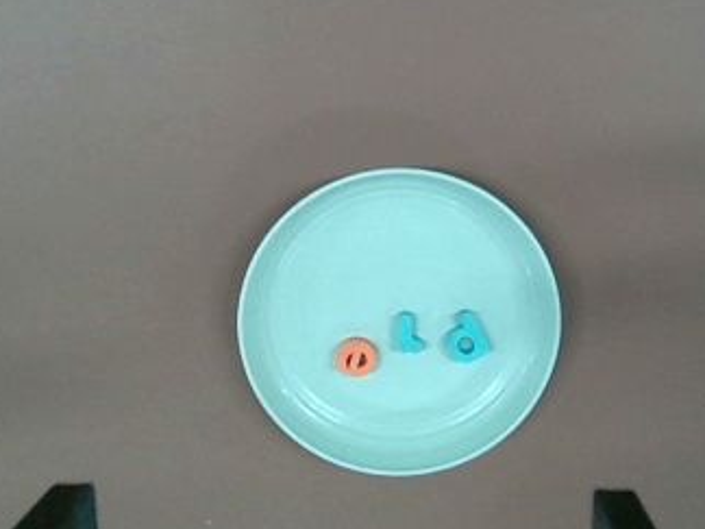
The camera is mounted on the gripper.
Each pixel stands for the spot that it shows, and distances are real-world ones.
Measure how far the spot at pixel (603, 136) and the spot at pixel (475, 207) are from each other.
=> around 0.091 m
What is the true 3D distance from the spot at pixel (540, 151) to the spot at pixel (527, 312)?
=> around 0.102 m
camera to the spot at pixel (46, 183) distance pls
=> around 0.533 m
